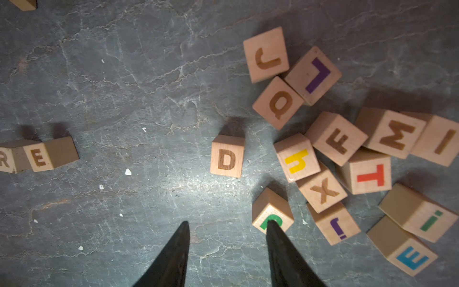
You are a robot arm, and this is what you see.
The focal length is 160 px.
What forward distance along the approach axis separates the fingertips from the green-lettered block? No need to be exact.
=> ~0.05 meters
sideways move needed to align with the green-lettered block? No need to be exact.
=> right 0.04 meters
